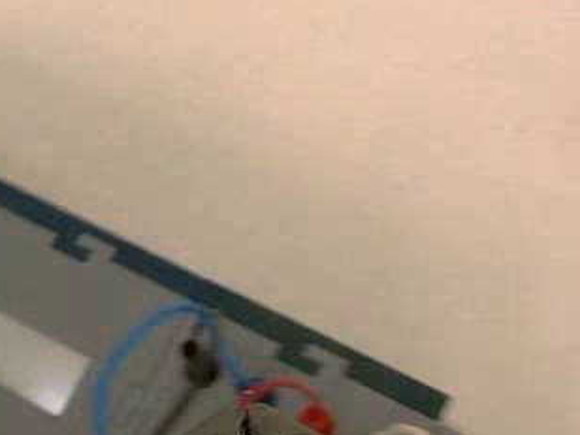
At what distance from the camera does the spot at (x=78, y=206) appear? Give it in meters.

About 0.406 meters from the camera.

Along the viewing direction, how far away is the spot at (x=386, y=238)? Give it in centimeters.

About 39.4 centimeters from the camera.

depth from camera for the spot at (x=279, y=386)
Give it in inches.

Around 11.2 inches.

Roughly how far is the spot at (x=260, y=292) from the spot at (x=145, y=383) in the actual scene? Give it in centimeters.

About 10.8 centimeters, straight-line.

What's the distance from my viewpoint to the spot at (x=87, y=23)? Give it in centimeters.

44.6 centimeters, roughly.

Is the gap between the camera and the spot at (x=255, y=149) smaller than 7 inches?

No

